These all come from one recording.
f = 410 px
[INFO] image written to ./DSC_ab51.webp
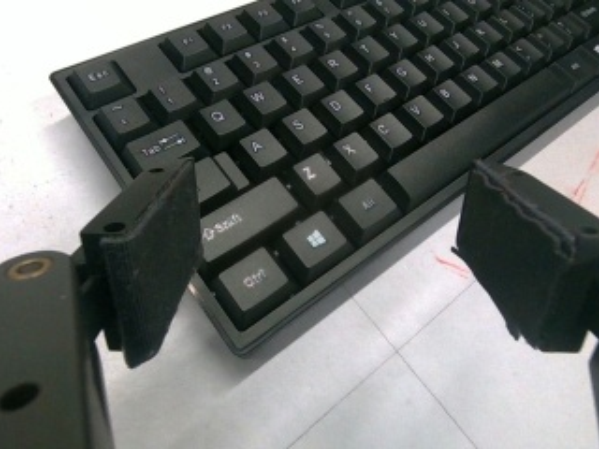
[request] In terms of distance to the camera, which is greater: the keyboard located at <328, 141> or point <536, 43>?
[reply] point <536, 43>
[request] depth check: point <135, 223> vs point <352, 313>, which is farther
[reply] point <352, 313>
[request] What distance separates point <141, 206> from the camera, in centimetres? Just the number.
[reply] 8.2
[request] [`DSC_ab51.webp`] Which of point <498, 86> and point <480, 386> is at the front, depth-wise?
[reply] point <480, 386>
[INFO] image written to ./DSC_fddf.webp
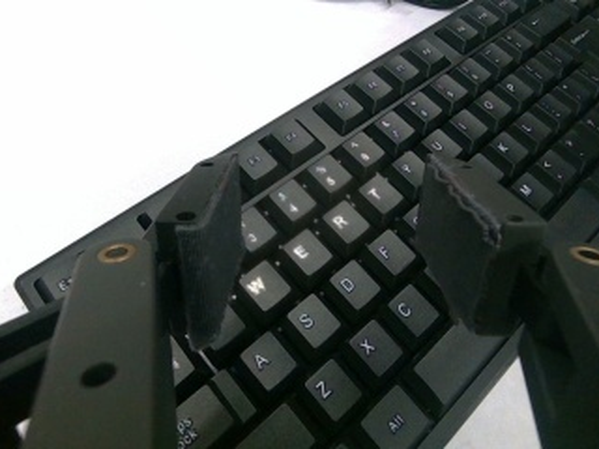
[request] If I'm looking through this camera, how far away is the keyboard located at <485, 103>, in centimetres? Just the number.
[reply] 18.1
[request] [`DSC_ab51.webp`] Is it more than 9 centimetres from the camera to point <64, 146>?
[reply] Yep
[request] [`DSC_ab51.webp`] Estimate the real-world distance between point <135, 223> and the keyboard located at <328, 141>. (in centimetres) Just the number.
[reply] 9.3
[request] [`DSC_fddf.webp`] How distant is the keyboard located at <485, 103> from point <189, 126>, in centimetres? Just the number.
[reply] 13.4
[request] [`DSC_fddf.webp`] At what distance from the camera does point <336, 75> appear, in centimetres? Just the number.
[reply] 21.2
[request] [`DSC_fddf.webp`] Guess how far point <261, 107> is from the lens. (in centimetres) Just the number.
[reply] 19.6
